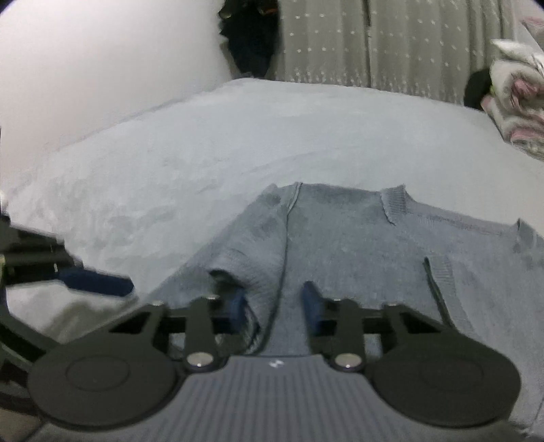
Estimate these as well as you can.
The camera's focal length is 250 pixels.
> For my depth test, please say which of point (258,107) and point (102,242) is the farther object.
point (258,107)
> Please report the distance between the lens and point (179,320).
8.5 centimetres
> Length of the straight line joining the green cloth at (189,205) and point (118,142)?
no green cloth visible
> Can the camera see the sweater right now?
yes
